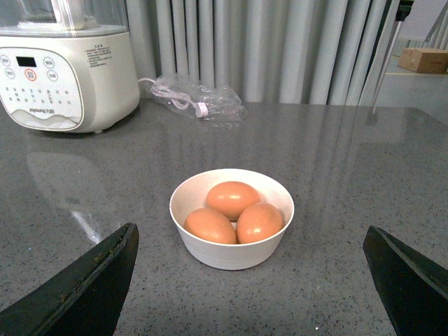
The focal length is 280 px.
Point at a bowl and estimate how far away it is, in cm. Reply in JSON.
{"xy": [232, 257], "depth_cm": 23.6}
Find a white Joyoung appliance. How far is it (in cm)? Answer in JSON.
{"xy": [68, 76], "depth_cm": 42.8}
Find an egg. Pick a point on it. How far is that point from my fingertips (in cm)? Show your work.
Where the fingertips would meet: pixel (246, 234), depth ≈ 10.0 cm
Egg: pixel (260, 220), depth ≈ 24.8 cm
Forward = object depth - fingertip depth = 24.8 - 10.0 = 14.8 cm
Right of the fingertips ≈ 2.4 cm
Down from the fingertips ≈ 2.1 cm
Distance = √(forward² + right² + down²) = √(14.8² + 2.4² + 2.1²) = 15.1 cm
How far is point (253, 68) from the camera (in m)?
0.683
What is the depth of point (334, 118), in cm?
61.5
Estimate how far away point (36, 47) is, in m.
0.412
